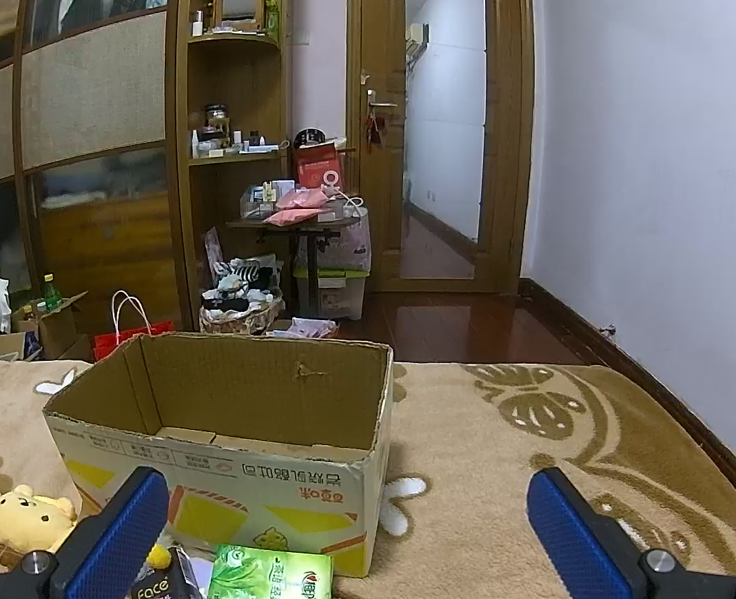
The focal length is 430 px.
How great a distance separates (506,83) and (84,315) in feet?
6.933

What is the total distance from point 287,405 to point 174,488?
145 millimetres

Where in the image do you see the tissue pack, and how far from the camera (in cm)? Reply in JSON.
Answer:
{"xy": [271, 584], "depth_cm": 20.4}

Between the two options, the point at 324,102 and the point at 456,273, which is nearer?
the point at 324,102

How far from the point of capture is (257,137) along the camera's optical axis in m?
1.501

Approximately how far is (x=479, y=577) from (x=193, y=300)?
1383 millimetres

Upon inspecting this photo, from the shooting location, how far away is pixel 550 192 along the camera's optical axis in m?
1.924

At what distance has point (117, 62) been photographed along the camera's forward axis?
111.7 cm

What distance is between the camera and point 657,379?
117.8cm

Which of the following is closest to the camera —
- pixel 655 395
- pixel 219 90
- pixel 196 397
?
pixel 196 397

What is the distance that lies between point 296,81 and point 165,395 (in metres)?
1.758

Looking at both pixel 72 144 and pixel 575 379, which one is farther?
pixel 72 144

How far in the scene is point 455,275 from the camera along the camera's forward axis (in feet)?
7.277

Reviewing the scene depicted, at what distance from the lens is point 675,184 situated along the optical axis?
107.5cm

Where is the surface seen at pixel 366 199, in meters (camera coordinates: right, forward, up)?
(-0.006, 1.979, 0.475)

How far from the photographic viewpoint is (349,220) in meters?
1.390

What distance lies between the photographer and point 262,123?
1491 millimetres

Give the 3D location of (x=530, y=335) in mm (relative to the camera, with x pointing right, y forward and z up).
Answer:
(717, 1785, -144)
